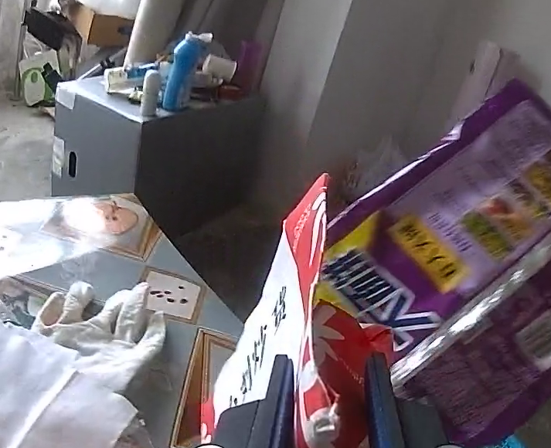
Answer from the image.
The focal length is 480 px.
<question>camera to point (124, 0) distance pls
(A) 2.95 m
(B) 5.90 m
(C) 1.47 m</question>
<answer>C</answer>
<question>Estimate the camera's range to point (295, 32).
(A) 2.27 m
(B) 1.51 m</question>
<answer>B</answer>
<question>Determine whether point (98, 0) is located at a distance greater than 1.9 m from the camera.
(A) No
(B) Yes</question>
<answer>A</answer>
<question>Depth to point (163, 45), please.
(A) 2.40 m
(B) 1.48 m</question>
<answer>B</answer>
<question>depth of point (123, 137)
(A) 0.26 m
(B) 0.69 m
(C) 1.13 m
(D) 0.42 m</question>
<answer>C</answer>
